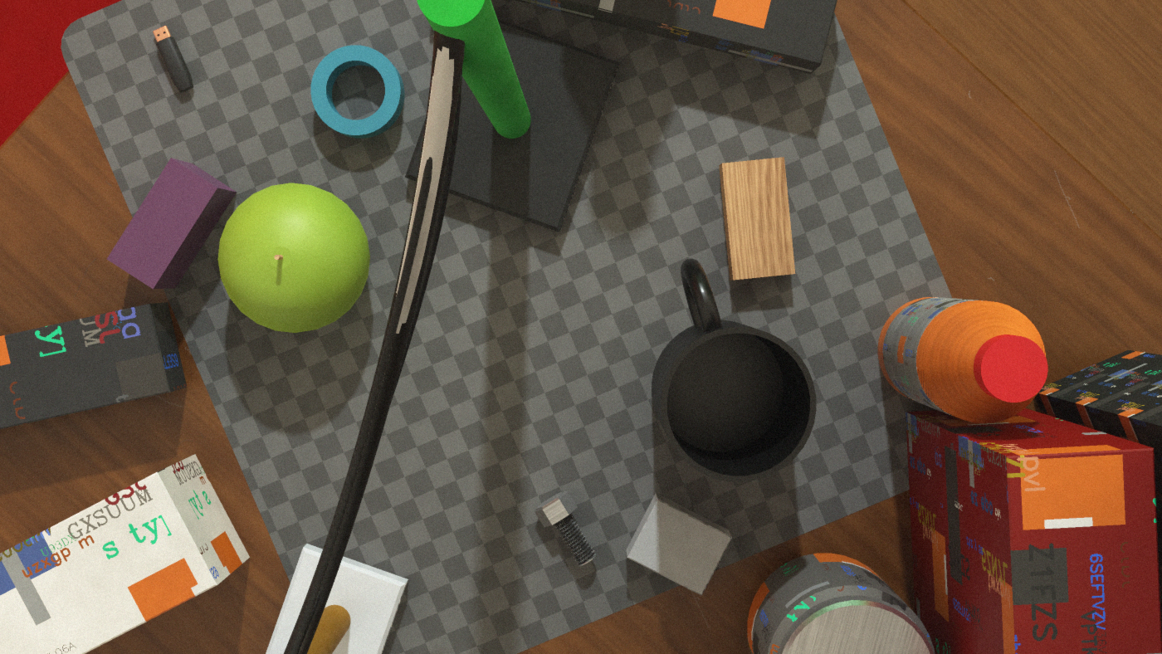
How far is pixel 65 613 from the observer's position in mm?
768

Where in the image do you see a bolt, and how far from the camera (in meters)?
(565, 525), 0.829 meters

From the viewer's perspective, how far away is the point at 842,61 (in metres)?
0.83

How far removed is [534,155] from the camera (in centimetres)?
82.0

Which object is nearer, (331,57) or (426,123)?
(426,123)

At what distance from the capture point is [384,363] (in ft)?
2.02

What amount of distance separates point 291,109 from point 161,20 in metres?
0.09

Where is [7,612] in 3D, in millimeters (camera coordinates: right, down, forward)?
(-292, 145, 768)

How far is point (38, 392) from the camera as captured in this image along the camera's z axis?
80.5 centimetres

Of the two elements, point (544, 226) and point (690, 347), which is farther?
point (544, 226)

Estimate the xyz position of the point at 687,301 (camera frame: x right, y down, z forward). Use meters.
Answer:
(0.057, -0.014, 0.812)

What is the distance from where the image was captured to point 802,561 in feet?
2.71

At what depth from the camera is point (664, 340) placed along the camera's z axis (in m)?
0.84

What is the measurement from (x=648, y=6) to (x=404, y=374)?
9.49 inches

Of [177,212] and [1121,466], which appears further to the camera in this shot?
[177,212]

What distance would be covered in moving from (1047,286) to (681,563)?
0.835ft

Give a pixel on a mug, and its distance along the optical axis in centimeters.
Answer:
(730, 392), 83.6 centimeters

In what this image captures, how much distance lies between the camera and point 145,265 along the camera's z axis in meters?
0.79

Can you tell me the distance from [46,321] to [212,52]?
17.6cm
